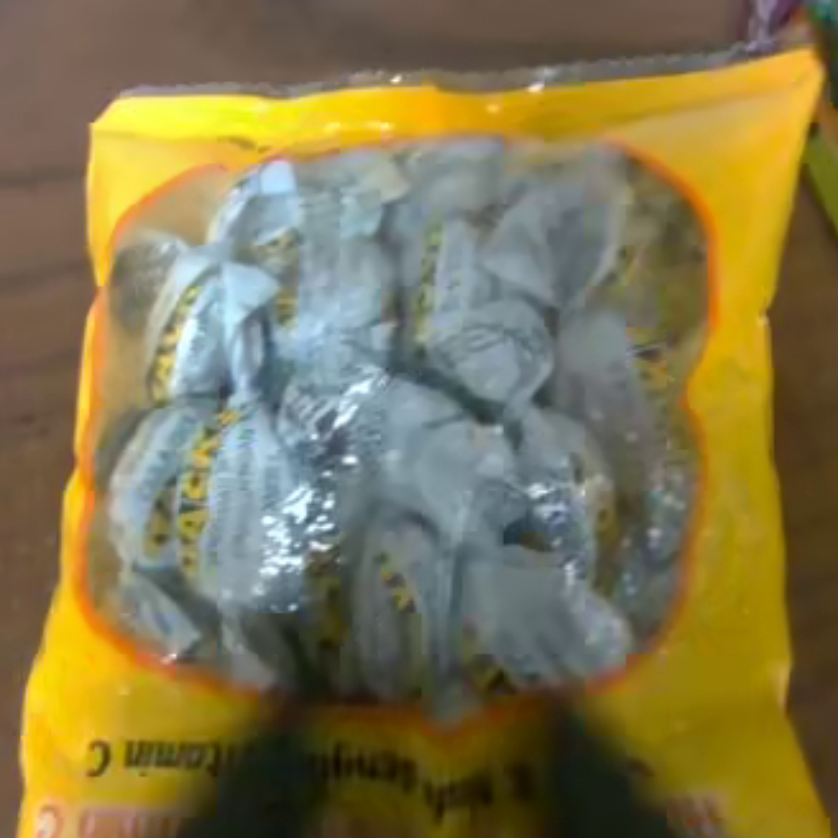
- What horizontal-and-vertical displacement aligns the gripper with the yellow candy bag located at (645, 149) in millimetres? Use signs: + is right and down.
= [+25, -64]
- how far away is the yellow candy bag from the camera in this shot
In millimetres, please.
= 89
